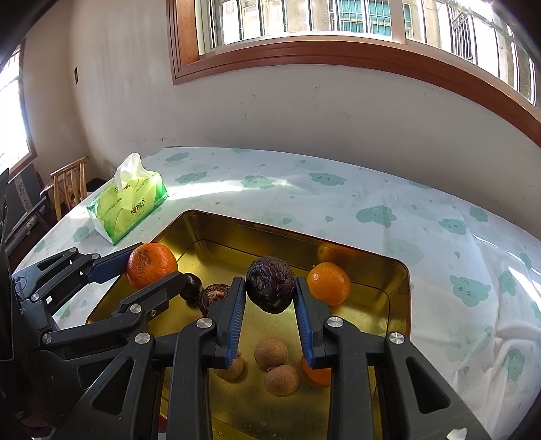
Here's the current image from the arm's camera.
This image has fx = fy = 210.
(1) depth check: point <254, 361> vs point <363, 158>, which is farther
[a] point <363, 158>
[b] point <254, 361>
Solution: a
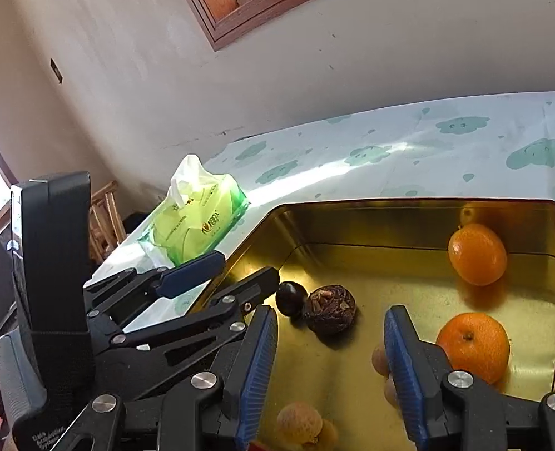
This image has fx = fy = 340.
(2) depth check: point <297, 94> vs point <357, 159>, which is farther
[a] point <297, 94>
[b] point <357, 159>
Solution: a
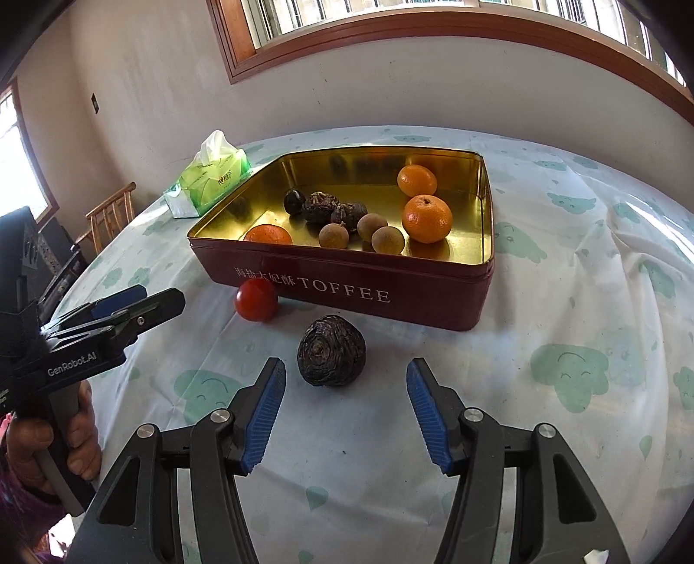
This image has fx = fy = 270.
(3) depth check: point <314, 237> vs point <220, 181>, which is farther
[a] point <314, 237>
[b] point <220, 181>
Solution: b
